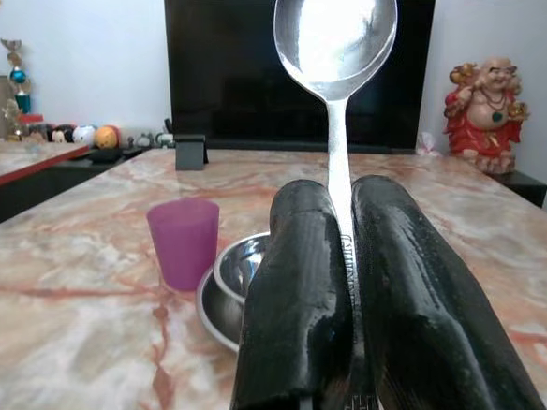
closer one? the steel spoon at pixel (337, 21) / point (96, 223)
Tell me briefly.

The steel spoon at pixel (337, 21), I think.

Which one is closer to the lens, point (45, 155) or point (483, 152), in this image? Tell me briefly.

Going with point (45, 155).

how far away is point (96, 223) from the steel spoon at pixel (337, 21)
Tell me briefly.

48.9cm

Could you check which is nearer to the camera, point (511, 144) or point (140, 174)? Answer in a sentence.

Point (140, 174) is nearer.

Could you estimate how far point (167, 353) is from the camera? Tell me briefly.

Maybe 28.9cm.

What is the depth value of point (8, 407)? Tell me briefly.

Depth: 24.6cm.

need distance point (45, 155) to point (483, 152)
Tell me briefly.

Best guess: 134.5cm.

